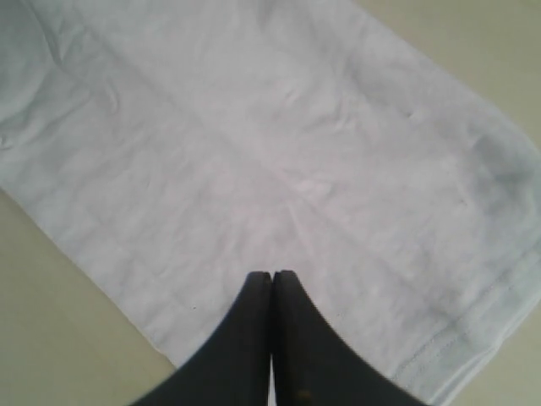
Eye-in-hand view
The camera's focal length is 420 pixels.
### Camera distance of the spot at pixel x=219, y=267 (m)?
0.247 metres

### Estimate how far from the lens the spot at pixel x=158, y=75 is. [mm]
266 millimetres

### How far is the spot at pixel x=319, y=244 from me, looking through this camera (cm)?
24.2 centimetres

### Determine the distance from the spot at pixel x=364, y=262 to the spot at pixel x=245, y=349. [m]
0.175 metres

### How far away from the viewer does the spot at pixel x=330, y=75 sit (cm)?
25.5 centimetres

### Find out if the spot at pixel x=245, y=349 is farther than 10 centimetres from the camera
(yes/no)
no

